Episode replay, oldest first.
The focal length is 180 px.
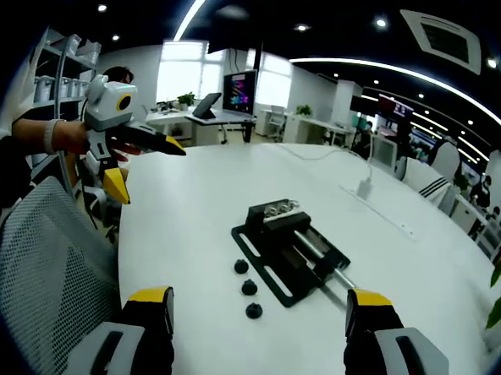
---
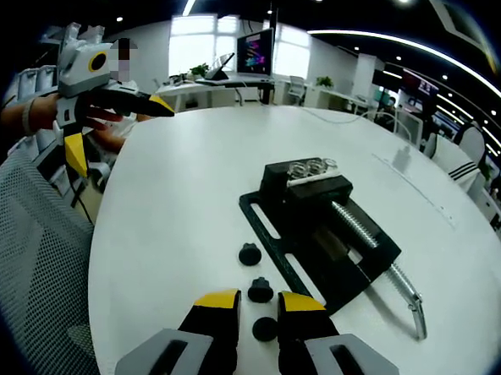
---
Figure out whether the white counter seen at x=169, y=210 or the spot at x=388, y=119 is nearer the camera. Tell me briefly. The white counter seen at x=169, y=210, I think.
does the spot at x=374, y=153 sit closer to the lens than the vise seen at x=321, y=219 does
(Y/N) N
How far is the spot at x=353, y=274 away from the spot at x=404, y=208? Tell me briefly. Estimated: 21.2 centimetres.
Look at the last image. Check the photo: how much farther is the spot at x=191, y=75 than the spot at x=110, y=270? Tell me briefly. Around 238.8 centimetres deeper.
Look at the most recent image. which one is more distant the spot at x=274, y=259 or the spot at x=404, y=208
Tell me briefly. The spot at x=404, y=208 is more distant.
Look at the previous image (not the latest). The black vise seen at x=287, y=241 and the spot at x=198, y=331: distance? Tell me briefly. Just about 16.6 centimetres.
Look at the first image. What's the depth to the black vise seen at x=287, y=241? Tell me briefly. Close to 24.0 centimetres.
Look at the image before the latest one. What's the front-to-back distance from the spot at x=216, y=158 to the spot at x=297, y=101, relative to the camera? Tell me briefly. The spot at x=297, y=101 sits 434.0 centimetres further back.
